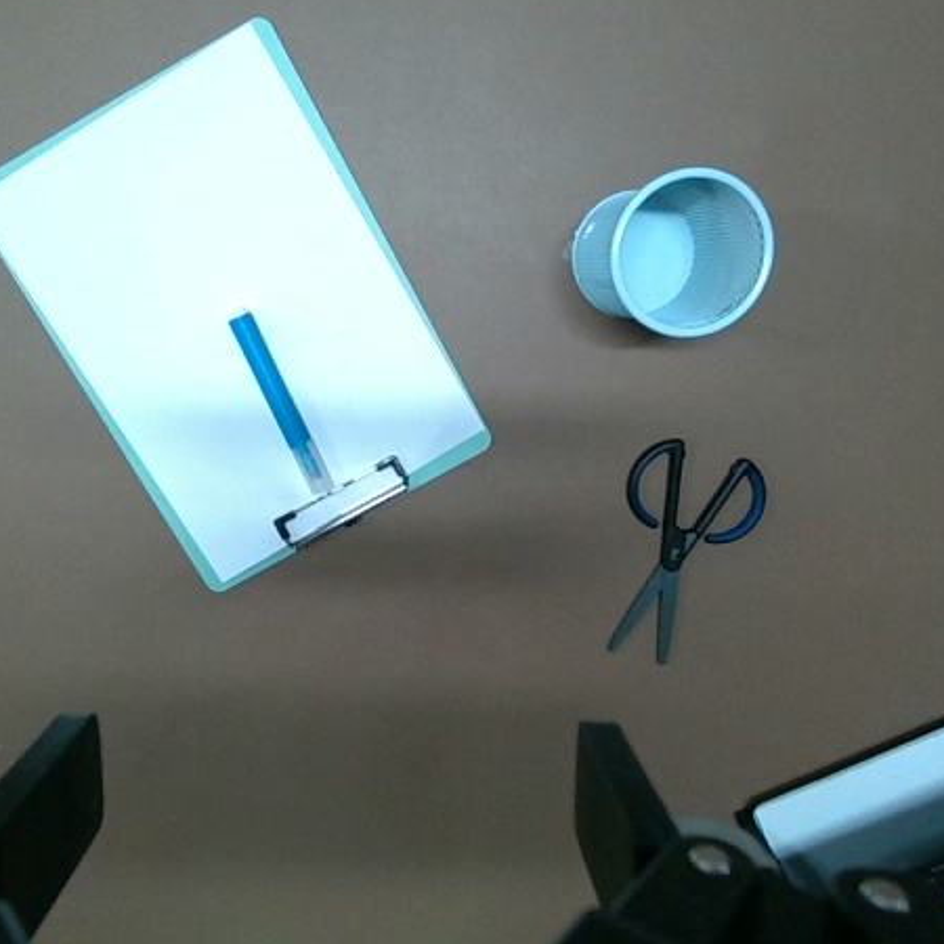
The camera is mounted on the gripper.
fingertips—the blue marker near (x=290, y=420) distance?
Approximately 38.1 centimetres.
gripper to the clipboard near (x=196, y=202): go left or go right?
Left.
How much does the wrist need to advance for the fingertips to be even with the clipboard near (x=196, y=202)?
Approximately 37.7 centimetres.
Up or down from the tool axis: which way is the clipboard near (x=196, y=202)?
Up.
